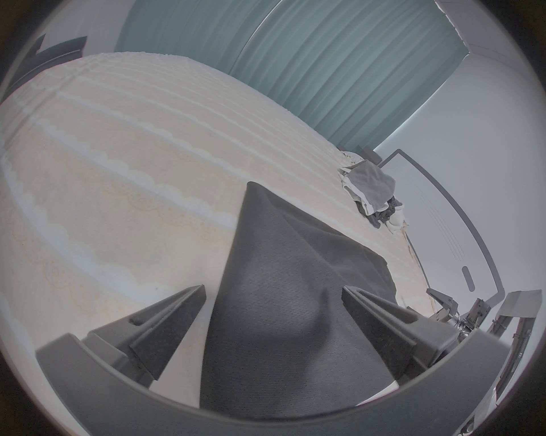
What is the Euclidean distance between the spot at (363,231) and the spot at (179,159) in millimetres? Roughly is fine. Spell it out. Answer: Three hundred eighty-four millimetres
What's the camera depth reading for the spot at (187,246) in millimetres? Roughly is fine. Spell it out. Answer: Ninety-six millimetres
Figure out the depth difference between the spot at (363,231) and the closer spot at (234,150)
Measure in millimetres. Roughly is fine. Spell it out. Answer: One hundred twenty-two millimetres
